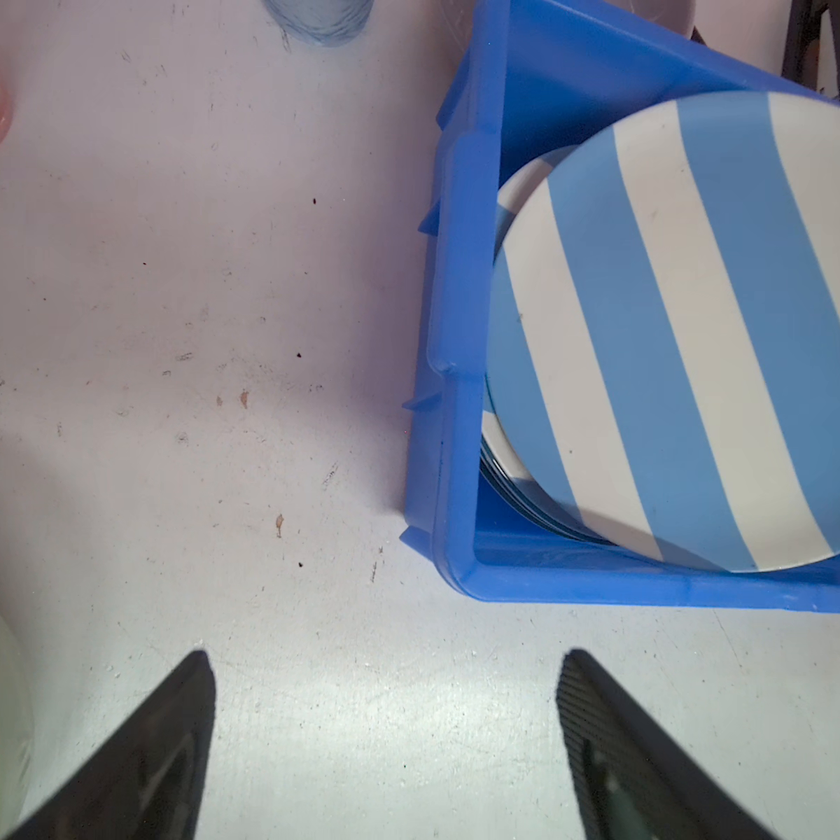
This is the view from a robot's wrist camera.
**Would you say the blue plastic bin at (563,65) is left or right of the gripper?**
right

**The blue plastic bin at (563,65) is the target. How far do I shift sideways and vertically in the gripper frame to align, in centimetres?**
8.9 cm right; 12.6 cm up

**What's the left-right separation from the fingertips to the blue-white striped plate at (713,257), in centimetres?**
16.2 cm right

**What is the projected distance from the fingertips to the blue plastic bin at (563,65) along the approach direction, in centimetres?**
21.3 cm

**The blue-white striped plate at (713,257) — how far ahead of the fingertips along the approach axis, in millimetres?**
174 mm

